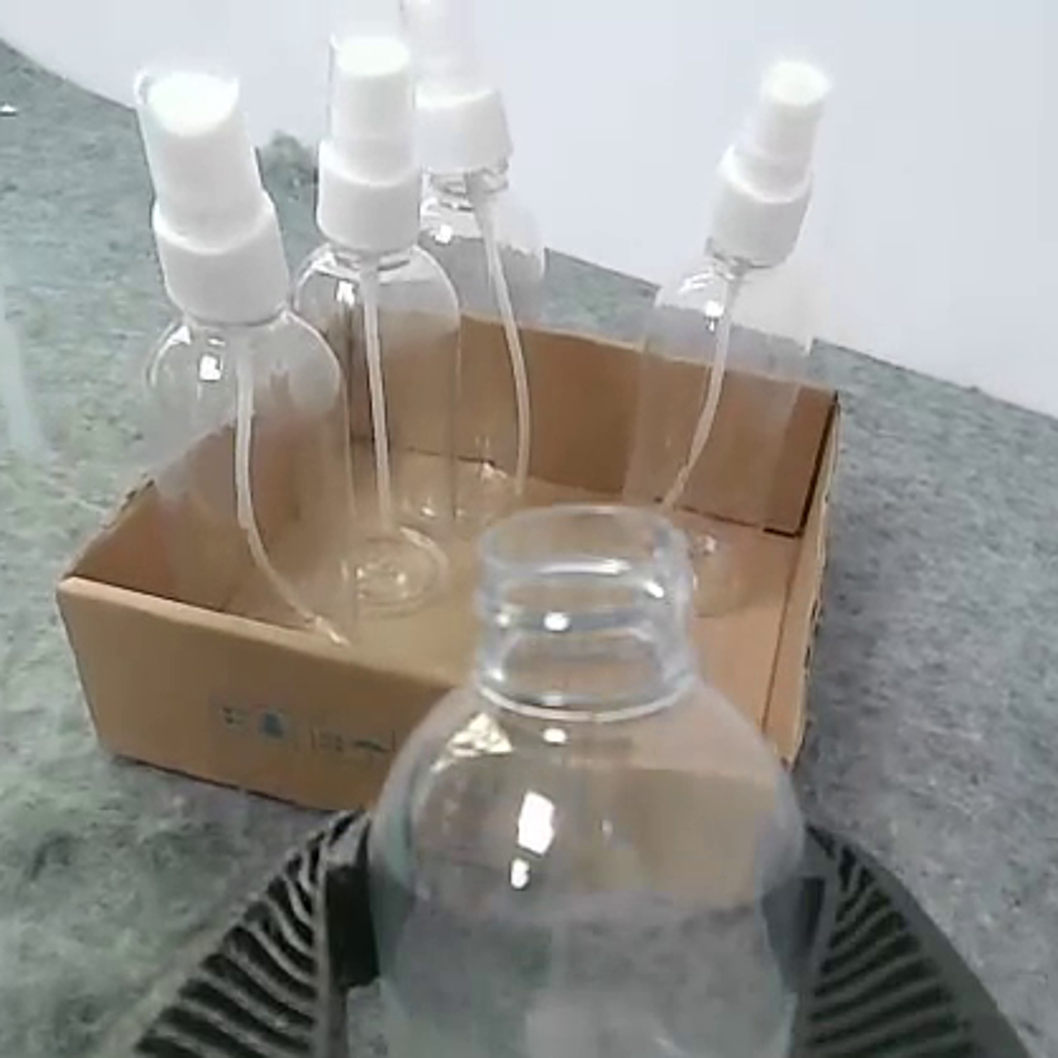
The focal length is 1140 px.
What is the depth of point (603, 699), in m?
0.111
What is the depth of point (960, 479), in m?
0.424
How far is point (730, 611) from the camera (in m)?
0.369
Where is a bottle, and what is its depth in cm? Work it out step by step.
Pixel: (583, 846)
Edges: (370, 860), (798, 860)
Apparent size = 798 - 370 = 428 px
Physical size: about 4.3 cm
Depth = focal length * physical size / apparent size = 1140 * 4.3 / 428 = 11.5 cm
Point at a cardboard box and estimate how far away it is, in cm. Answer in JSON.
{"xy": [201, 689], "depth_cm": 26.3}
